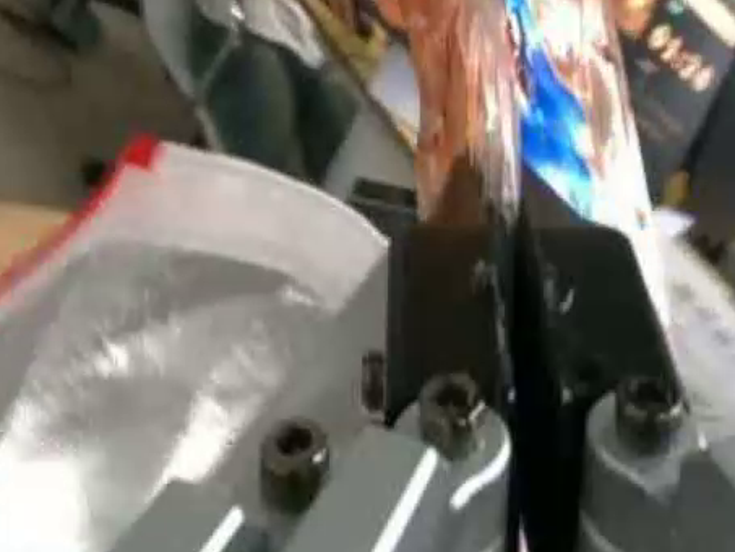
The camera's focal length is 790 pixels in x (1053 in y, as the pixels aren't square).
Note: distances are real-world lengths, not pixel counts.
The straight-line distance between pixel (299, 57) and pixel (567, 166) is 175 centimetres.
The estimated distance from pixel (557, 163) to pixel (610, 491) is 7 centimetres.
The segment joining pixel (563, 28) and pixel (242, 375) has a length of 19 centimetres.
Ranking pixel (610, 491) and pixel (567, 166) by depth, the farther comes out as pixel (567, 166).
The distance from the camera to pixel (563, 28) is 16 centimetres.
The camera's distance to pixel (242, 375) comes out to 32 centimetres.
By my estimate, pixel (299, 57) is 185 centimetres from the camera.
